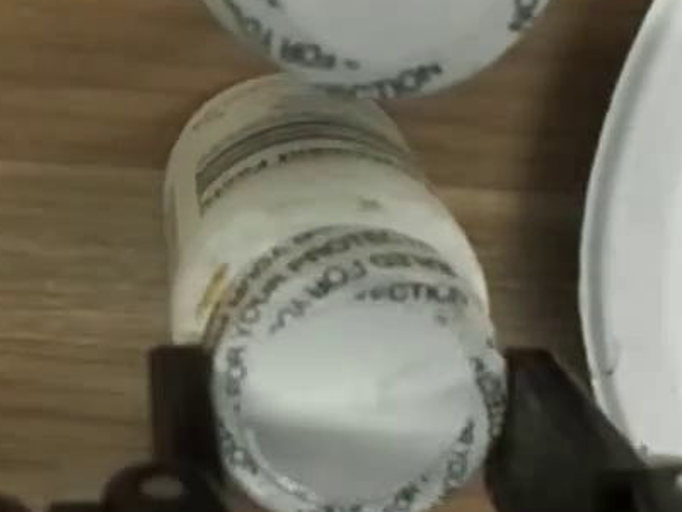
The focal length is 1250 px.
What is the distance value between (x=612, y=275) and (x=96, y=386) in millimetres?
101

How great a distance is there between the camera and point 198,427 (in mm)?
143

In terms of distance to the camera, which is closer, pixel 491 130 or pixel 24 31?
pixel 24 31

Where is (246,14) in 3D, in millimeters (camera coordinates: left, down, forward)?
(11, -27, 139)

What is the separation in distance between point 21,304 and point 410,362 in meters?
0.106

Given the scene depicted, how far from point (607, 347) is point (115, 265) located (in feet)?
0.305

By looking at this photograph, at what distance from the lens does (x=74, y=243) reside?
0.237m

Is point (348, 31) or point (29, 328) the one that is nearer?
point (348, 31)

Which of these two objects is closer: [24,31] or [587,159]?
[24,31]

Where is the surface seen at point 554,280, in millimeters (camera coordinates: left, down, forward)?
(-41, 5, 257)

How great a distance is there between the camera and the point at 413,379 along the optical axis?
163mm

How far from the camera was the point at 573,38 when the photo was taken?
0.237 metres

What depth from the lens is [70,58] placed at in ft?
0.727

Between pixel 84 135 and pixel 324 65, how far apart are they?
3.79 inches

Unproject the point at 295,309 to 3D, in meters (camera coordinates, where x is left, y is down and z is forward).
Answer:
(0.006, 0.007, 0.159)

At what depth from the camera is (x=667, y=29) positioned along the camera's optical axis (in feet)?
0.712

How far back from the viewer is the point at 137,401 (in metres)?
0.254

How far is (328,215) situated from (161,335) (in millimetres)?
88

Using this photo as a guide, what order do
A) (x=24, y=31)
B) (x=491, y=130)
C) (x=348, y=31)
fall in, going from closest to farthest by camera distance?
(x=348, y=31) < (x=24, y=31) < (x=491, y=130)

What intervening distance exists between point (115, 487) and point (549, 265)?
0.146 m

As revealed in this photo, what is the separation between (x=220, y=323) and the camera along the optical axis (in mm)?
161

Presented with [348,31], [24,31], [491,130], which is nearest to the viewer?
[348,31]

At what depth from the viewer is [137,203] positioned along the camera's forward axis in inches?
9.27
